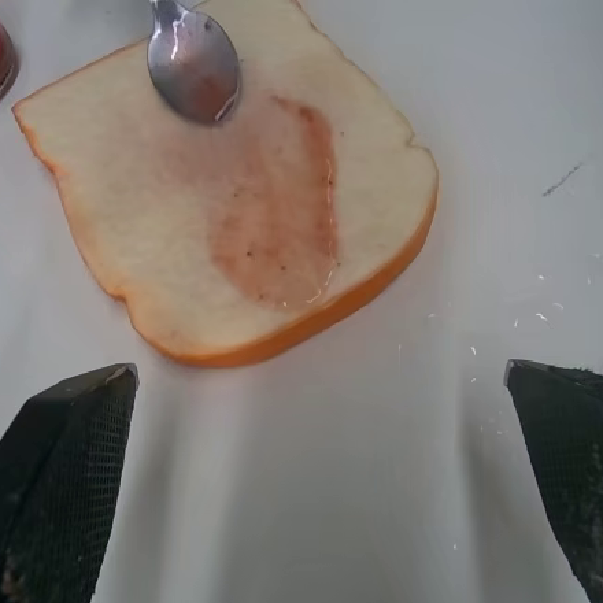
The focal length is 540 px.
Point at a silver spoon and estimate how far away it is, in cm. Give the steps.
Location: (193, 67)
Edge pixels: (148, 62), (239, 62)
Span in the image = 239 - 148 = 91 px
Physical span ≈ 2.9 cm
Depth = focal length * physical span / span in the image = 540 * 2.9 / 91 = 17.2 cm
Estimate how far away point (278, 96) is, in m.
0.172
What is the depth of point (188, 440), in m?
0.148
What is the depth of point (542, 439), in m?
0.090
